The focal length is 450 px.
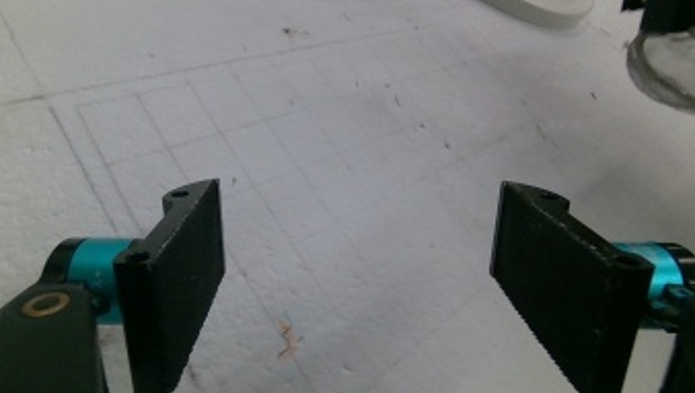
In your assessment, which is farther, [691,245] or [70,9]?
[691,245]

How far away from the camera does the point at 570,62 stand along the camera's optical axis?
32.0 cm

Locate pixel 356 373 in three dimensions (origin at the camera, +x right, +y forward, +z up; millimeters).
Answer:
(3, 132, -52)

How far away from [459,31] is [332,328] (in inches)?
8.24

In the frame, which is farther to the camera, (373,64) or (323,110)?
(373,64)

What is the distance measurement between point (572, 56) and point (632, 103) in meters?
0.054

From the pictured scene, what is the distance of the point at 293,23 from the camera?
0.207 metres

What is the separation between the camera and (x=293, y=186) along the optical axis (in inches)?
6.20

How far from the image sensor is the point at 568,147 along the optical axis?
25.6 cm

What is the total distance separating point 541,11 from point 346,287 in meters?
0.273

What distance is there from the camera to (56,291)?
0.206 ft

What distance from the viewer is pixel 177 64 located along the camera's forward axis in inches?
6.43

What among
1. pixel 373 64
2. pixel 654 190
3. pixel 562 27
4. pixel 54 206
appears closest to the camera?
pixel 54 206

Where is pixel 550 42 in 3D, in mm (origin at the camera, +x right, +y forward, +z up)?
(143, 325, 110)

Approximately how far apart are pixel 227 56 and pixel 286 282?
9.7 centimetres

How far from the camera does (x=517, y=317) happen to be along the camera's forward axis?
0.172m

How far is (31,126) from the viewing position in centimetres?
12.6

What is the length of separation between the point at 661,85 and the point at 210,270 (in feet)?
0.610

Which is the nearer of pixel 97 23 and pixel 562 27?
pixel 97 23

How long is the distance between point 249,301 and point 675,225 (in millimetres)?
251

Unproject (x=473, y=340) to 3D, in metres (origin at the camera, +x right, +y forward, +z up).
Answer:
(0.043, 0.157, -0.050)

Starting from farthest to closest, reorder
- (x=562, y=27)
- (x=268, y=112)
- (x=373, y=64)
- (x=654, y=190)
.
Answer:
(x=562, y=27), (x=654, y=190), (x=373, y=64), (x=268, y=112)

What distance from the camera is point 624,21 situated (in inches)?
16.77
